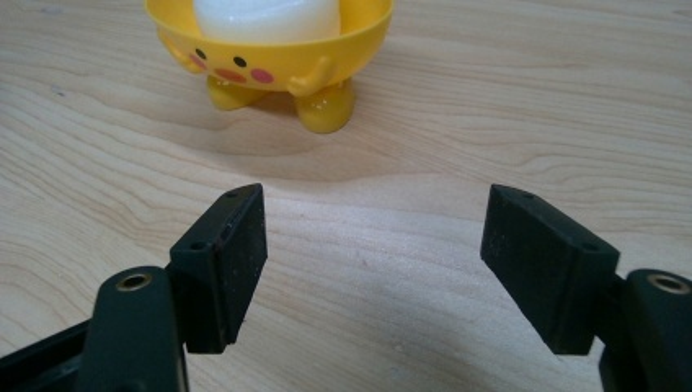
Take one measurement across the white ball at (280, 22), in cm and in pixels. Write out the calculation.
Real size ≈ 6.2 cm
Opposite edges: (198, 22), (340, 22)
Size in the image = 340 - 198 = 142 px
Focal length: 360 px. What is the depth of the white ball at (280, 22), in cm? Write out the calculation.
Depth = focal length · real size / size in the image = 360 · 6.2 / 142 = 15.7 cm
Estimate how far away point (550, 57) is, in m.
0.20
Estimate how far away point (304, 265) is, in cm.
14.7
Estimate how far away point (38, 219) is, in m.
0.18
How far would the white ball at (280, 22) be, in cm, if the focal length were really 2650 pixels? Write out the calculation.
Depth = focal length · real size / size in the image = 2650 · 6.2 / 142 = 115.7 cm
